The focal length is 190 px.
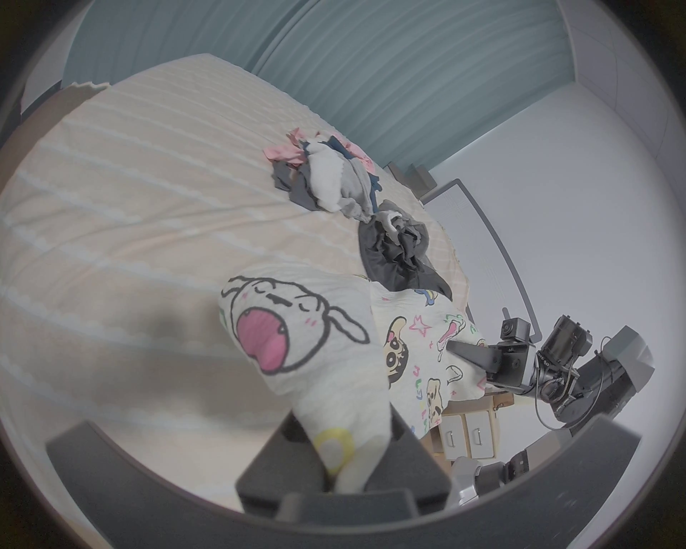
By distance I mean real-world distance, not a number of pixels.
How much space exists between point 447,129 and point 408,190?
2.360 feet

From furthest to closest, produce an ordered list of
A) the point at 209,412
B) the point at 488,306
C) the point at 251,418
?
1. the point at 488,306
2. the point at 251,418
3. the point at 209,412

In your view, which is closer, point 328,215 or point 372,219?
point 328,215

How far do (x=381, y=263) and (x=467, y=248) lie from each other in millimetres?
1167

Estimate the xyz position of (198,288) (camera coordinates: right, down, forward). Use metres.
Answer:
(-0.173, 0.018, 0.187)

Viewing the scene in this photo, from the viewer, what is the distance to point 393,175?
160.9cm

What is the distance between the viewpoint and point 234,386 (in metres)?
0.170

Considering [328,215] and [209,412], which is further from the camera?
[328,215]

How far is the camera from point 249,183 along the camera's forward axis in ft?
1.032

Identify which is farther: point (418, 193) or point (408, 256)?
point (418, 193)

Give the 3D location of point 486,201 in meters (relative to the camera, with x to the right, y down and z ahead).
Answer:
(1.188, -0.598, 1.227)

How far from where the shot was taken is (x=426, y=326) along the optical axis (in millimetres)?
190

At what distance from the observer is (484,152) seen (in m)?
1.248

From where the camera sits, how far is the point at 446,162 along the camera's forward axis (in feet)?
5.022

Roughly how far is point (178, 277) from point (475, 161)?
6.893 ft

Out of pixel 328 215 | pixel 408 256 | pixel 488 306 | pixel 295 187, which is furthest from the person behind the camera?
pixel 488 306

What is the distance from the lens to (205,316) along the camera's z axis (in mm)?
182

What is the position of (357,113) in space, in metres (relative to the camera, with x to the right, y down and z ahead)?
(0.109, -1.168, 1.077)

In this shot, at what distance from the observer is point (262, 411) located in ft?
0.576

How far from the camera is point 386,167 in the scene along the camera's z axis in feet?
5.331

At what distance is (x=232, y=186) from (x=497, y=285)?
1523 mm

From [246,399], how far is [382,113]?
66.20 inches

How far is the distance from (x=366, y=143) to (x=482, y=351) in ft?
5.385
